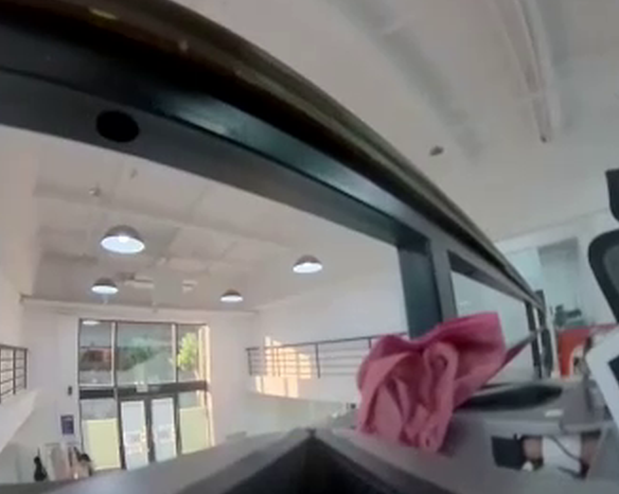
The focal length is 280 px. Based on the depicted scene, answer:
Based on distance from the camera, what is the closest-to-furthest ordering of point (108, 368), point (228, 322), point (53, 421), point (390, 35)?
point (390, 35)
point (53, 421)
point (108, 368)
point (228, 322)

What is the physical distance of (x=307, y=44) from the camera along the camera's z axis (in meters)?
2.452

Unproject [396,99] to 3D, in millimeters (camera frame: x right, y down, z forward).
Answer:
(1006, -1735, 3107)

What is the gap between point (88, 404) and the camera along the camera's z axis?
460.2 centimetres

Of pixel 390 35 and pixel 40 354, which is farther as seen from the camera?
pixel 40 354

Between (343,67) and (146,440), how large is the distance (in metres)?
8.111

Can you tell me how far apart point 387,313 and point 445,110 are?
11.815ft

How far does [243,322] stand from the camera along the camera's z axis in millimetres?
8055

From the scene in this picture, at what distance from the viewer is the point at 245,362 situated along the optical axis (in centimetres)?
763.4

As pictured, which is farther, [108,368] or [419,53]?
[108,368]

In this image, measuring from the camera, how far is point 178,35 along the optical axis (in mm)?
119

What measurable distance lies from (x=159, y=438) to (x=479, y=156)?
29.157 ft

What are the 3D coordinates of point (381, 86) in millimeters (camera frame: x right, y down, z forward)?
(788, -1788, 2931)

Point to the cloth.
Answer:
[424,379]

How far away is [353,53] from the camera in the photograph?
2558mm

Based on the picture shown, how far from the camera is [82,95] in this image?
0.116 metres

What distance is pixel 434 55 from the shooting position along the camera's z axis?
99.77 inches

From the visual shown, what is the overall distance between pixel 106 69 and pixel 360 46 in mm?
3054
